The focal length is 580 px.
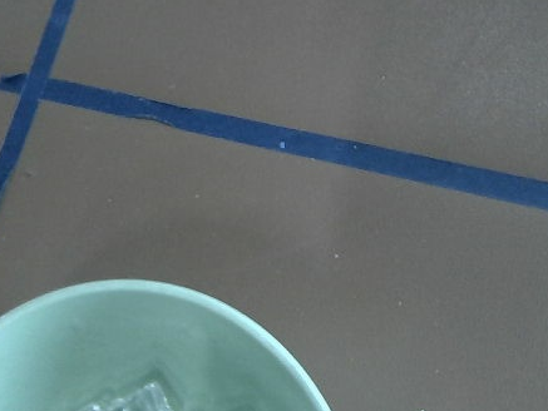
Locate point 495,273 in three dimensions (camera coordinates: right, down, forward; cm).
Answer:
(7.7, 2.4, 19.6)

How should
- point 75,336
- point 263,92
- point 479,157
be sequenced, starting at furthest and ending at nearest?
point 263,92 → point 479,157 → point 75,336

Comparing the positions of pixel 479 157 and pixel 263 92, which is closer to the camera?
pixel 479 157

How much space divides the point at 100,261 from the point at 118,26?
10.0 cm

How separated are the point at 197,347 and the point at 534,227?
12.2 centimetres

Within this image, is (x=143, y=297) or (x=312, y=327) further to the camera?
(x=312, y=327)

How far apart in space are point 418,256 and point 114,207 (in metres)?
0.120

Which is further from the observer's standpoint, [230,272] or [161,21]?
[161,21]

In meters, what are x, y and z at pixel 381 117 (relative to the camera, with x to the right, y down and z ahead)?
(0.041, -0.033, 0.217)

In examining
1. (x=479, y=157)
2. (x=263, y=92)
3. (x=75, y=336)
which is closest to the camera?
(x=75, y=336)

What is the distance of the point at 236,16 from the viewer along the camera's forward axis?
240 mm

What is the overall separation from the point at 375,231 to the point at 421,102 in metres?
0.052

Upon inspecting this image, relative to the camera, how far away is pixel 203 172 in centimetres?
22.9

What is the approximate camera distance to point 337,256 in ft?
0.687

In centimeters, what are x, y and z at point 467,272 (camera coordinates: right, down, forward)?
(6.7, 2.3, 19.8)

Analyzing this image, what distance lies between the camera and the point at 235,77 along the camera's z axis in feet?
0.769

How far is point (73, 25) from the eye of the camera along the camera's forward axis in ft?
0.843

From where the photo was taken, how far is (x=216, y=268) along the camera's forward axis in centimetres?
21.9

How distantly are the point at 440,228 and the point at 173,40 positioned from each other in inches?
5.23

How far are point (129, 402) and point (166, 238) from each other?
63 mm

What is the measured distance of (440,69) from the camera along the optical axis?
0.216 meters

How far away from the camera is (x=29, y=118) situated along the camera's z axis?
0.252m

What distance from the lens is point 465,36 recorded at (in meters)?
0.216
